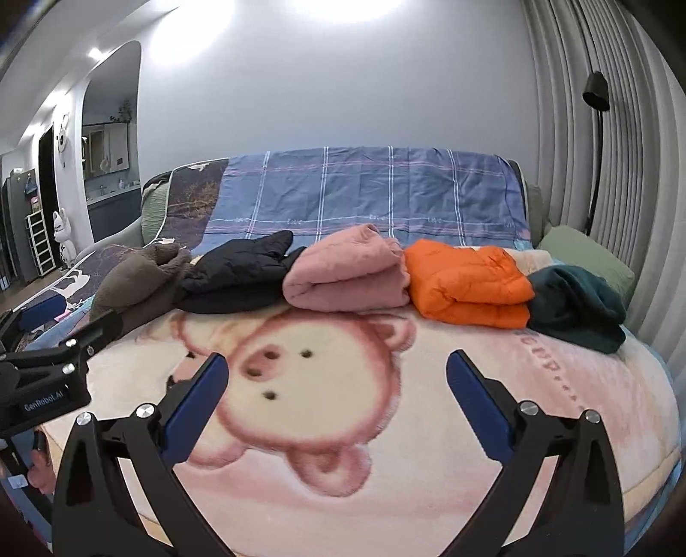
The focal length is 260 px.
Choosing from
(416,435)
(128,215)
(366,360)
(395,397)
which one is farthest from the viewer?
(128,215)

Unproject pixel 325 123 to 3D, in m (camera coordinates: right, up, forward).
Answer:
(-0.076, 0.833, 1.234)

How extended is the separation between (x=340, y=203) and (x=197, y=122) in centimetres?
112.3

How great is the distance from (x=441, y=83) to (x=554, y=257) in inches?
41.45

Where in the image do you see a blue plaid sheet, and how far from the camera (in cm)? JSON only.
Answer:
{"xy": [365, 193], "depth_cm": 117.0}

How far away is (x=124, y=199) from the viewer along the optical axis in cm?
238.5

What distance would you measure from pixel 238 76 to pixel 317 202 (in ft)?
3.305

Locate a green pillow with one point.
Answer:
(588, 257)

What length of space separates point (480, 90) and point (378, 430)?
1.618 meters

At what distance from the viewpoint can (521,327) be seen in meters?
0.392

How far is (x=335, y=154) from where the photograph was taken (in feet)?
3.952

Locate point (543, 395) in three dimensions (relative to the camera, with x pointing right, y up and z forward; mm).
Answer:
(275, -154, 256)

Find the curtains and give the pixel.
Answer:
(622, 172)

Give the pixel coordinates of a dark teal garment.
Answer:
(575, 304)

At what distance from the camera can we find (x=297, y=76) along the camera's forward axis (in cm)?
114.0

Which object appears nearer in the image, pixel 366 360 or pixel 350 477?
pixel 350 477

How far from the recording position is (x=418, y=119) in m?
1.165

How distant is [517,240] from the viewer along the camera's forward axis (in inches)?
39.98

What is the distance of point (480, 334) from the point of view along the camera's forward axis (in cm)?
40.2

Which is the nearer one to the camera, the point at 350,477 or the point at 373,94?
the point at 350,477

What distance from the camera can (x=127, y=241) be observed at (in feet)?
4.024
